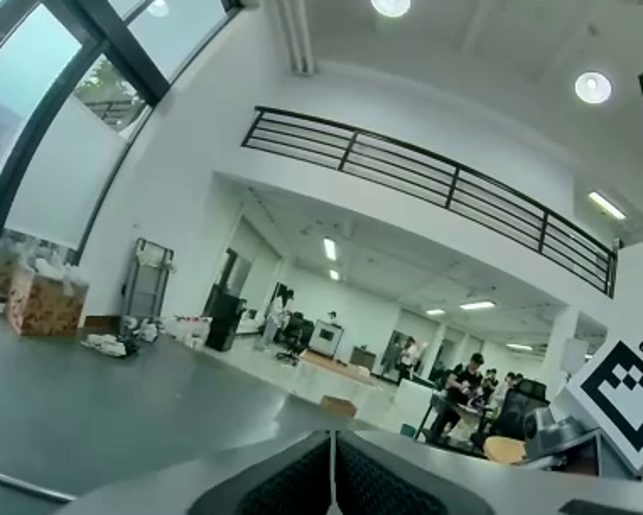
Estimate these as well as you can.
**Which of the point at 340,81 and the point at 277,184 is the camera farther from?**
the point at 340,81

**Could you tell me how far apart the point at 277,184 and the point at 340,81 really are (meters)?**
~2.26 metres

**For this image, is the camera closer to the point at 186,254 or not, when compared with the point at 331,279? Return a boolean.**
true

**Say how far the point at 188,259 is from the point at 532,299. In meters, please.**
~5.44 metres

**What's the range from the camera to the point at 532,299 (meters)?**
~3.46 metres

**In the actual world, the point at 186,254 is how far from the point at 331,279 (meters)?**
~3.78 metres

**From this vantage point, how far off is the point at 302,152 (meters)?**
~3.56 metres

